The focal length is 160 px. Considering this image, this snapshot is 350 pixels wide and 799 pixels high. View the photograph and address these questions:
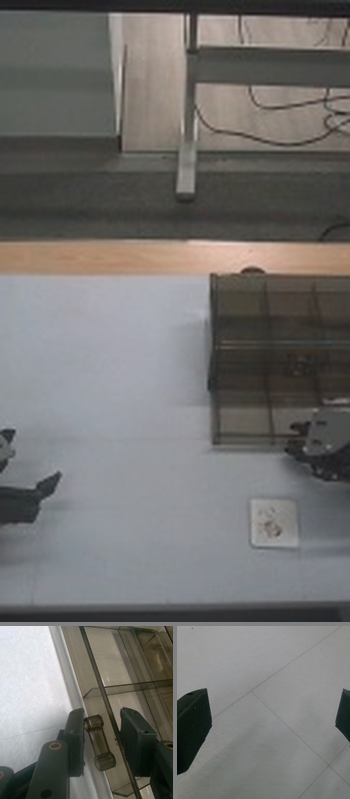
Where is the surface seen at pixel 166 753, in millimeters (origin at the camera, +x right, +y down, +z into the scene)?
(32, 16, 63)

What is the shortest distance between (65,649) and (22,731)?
80 millimetres

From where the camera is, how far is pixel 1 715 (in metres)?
0.102

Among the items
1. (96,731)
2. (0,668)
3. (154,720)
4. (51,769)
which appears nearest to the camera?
(51,769)

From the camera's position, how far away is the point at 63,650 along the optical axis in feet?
0.448

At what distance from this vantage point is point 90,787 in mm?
109

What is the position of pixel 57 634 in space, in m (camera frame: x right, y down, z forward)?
(-0.026, -0.069, 0.140)

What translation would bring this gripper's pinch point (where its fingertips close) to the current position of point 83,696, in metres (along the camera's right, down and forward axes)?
(-0.013, -0.018, 0.006)

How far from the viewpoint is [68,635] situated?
0.449ft

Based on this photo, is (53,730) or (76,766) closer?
(76,766)

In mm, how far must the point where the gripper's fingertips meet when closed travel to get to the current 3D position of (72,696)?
30

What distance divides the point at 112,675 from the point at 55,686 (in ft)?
0.189

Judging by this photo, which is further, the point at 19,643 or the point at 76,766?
the point at 19,643

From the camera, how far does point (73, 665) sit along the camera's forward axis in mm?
135

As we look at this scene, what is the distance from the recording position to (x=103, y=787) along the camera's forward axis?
0.103 m

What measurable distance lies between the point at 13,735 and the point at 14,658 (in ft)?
0.189

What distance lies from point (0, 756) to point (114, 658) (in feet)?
0.425

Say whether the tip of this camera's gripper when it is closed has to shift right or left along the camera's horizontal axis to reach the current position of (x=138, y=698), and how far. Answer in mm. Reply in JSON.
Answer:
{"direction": "right", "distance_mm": 40}

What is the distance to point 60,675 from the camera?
5.03 inches

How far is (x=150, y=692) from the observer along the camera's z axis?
16.1 cm

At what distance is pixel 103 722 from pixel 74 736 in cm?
2.6

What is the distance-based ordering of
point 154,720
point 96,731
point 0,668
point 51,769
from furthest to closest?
1. point 154,720
2. point 0,668
3. point 96,731
4. point 51,769

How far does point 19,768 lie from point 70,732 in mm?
49

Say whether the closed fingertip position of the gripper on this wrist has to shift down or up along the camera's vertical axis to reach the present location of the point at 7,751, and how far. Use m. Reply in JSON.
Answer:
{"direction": "down", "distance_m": 0.018}

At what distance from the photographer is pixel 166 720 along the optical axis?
15.5 cm

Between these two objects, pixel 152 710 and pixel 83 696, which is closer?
pixel 83 696

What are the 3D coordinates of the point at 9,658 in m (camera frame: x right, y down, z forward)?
(-0.057, -0.040, 0.116)
